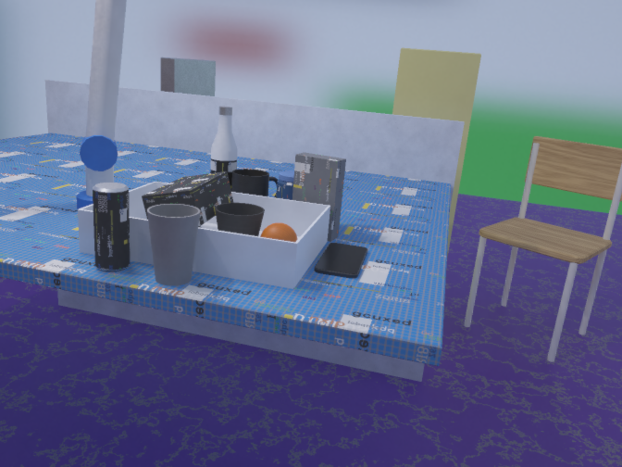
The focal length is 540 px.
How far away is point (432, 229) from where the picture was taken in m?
1.243

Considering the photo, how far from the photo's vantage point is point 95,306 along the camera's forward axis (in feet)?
7.538

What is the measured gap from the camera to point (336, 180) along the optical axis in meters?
1.054

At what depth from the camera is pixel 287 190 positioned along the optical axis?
1.187m

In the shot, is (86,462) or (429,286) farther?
(86,462)

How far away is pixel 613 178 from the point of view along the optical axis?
7.646 ft

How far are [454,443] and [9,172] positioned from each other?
1508 millimetres

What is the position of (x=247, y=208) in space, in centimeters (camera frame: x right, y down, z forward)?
(-11.8, -4.7, 100.3)

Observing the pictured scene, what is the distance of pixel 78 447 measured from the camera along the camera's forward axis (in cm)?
152.6

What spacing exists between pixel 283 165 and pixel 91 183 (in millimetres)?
830

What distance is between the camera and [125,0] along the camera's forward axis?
3.470ft

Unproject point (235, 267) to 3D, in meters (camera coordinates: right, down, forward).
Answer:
(-0.120, 0.054, 0.860)

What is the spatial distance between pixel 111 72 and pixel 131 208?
0.902 feet

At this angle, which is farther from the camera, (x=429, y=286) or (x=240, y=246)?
(x=429, y=286)

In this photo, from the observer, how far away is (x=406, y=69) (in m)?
2.125

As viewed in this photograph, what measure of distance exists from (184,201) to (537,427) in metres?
1.486
